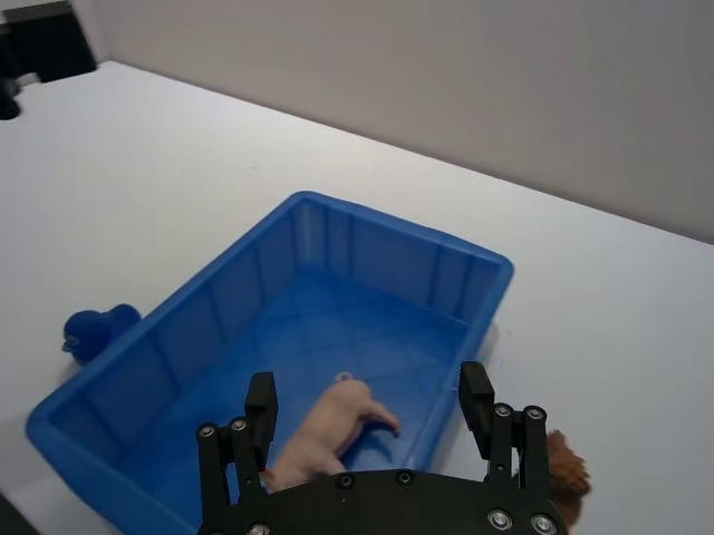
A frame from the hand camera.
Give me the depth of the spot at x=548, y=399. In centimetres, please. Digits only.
30.4

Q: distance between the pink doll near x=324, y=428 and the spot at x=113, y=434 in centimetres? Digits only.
12.3

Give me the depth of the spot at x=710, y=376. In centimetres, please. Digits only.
32.0

